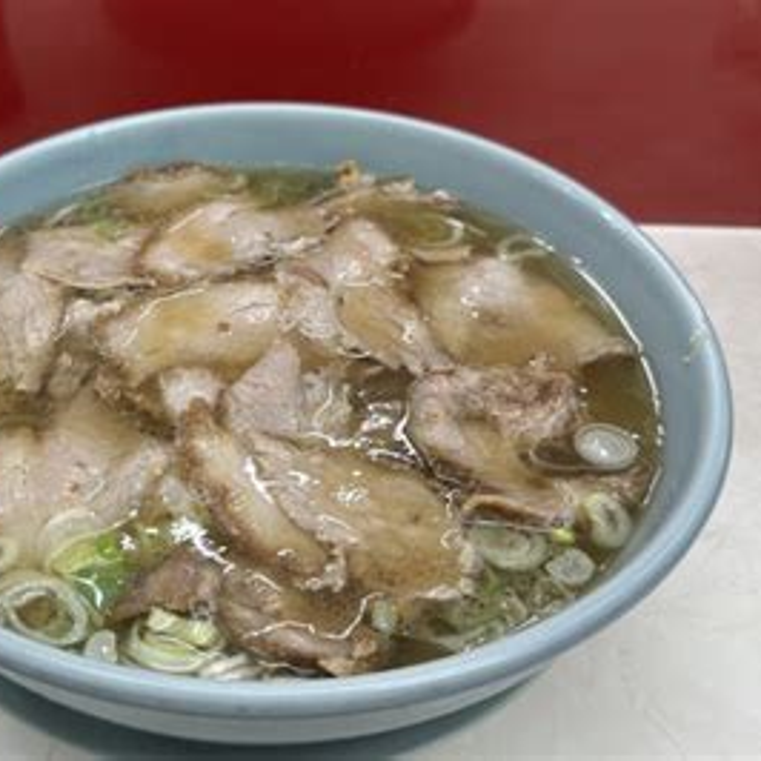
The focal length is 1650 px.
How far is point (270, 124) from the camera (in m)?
0.49
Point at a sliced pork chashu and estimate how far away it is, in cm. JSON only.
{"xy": [510, 316], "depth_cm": 44.3}
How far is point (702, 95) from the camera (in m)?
0.53
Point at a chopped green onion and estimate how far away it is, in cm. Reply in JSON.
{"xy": [38, 607], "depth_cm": 38.3}
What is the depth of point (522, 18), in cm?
51.6
